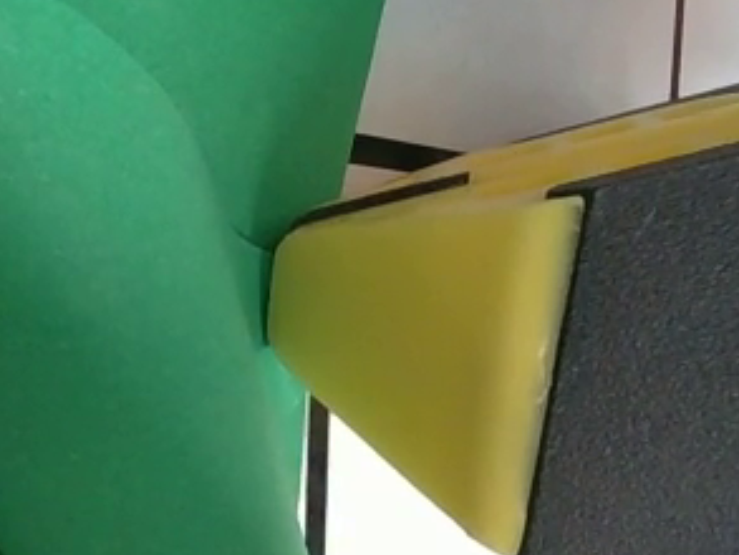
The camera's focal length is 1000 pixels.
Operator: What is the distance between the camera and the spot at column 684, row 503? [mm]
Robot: Approximately 90 mm.
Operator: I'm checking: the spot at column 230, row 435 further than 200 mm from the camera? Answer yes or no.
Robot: No.
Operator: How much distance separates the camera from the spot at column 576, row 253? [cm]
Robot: Depth: 8.8 cm.
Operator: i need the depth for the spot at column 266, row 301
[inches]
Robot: I'd say 4.5 in.
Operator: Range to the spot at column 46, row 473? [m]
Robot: I'd say 0.088 m.
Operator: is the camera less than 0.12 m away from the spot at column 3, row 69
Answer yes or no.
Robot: Yes.
